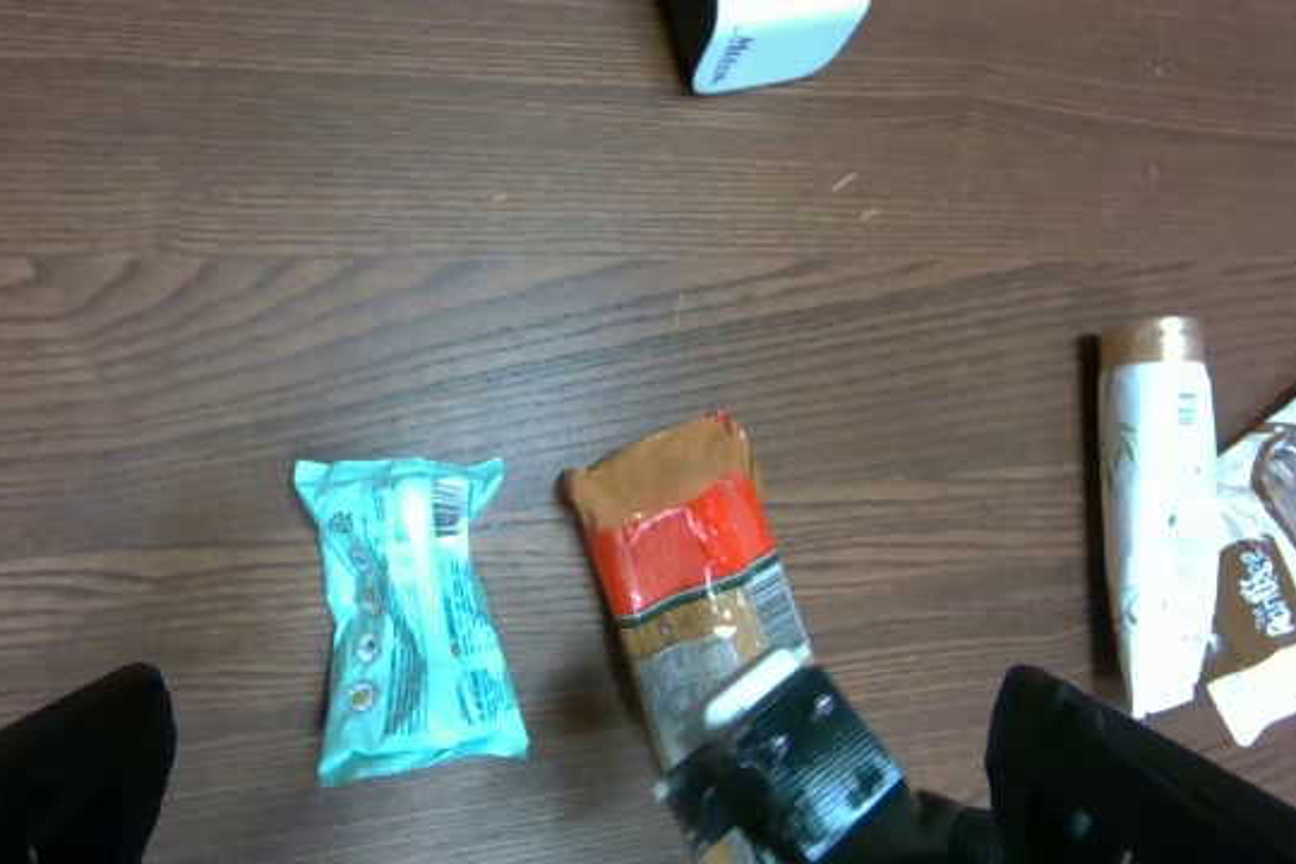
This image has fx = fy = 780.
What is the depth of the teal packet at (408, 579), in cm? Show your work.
Real span: about 12.4 cm
Edges: (399, 458), (424, 767)
Span in pixels = sqrt((424 - 399)^2 + (767 - 458)^2) = 310 px
Distance = focal length * real span / span in pixels = 780 * 12.4 / 310 = 31.2 cm
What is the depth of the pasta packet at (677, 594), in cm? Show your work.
Real span: about 7.6 cm
Edges: (615, 616), (778, 559)
Span in pixels = sqrt((778 - 615)^2 + (616 - 559)^2) = 173 px
Distance = focal length * real span / span in pixels = 780 * 7.6 / 173 = 34.3 cm
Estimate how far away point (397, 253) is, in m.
0.359
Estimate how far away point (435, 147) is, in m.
0.370
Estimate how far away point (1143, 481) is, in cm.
41.1
